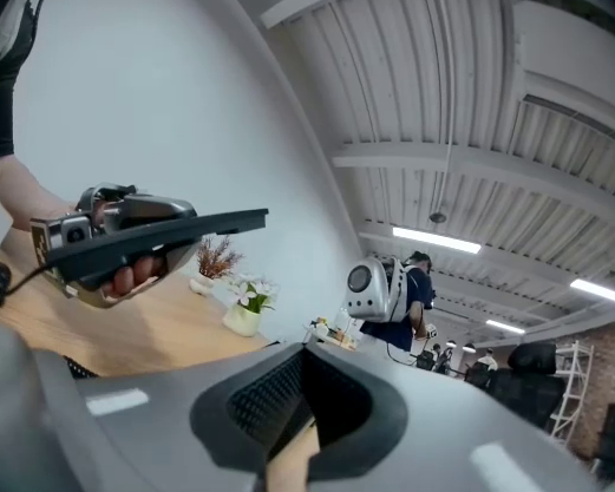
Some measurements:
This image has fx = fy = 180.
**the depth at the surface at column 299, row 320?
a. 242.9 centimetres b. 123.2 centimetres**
a.

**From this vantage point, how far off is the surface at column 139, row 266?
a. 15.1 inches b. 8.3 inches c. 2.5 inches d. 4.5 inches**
d.

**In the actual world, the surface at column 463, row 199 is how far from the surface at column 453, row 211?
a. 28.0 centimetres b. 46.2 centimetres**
a.

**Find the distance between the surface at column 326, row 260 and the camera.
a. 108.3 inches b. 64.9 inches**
a.

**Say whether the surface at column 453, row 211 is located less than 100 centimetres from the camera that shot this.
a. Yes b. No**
b.

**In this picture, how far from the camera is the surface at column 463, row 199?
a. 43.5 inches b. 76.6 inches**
b.

